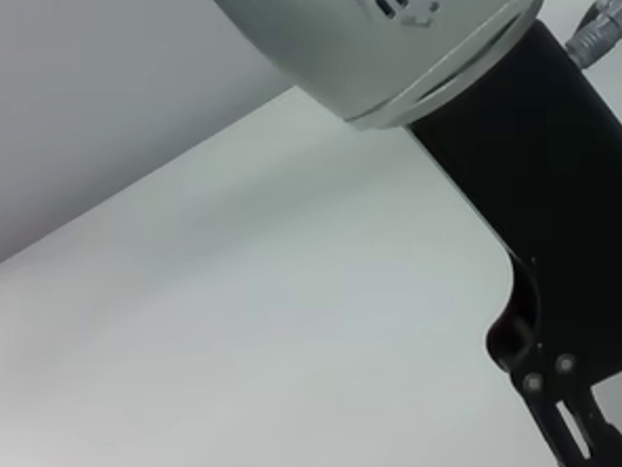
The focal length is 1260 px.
Checking the surface at (220, 187) against the surface at (409, 445), the farther from the camera turns out to be the surface at (220, 187).
The estimated depth of the surface at (419, 82) from the camera is 26.0 cm.
Looking at the surface at (574, 436) and the surface at (434, 17), what sits nearer the lens is the surface at (434, 17).
Relative to the camera, the surface at (156, 256) is deeper than the surface at (587, 304) by 34.2 cm.
